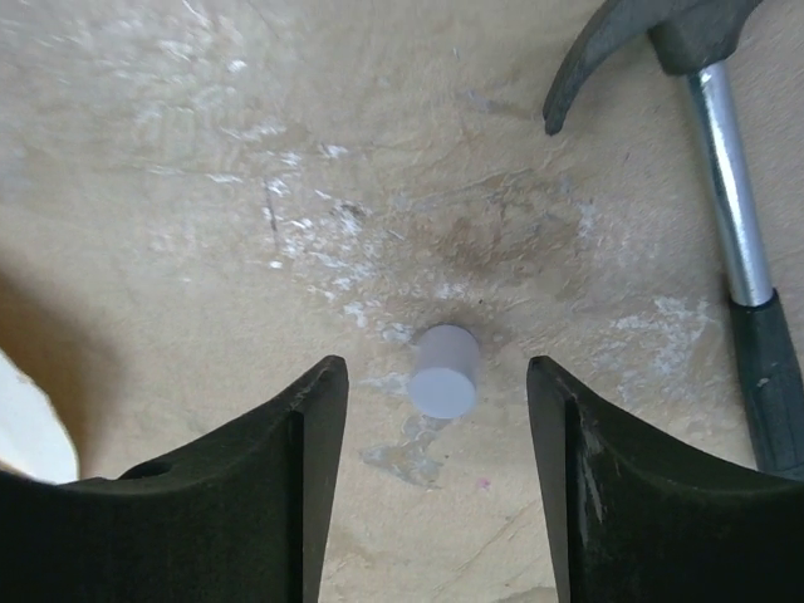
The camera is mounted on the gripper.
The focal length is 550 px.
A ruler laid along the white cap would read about 3 cm.
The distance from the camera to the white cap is 16 cm.
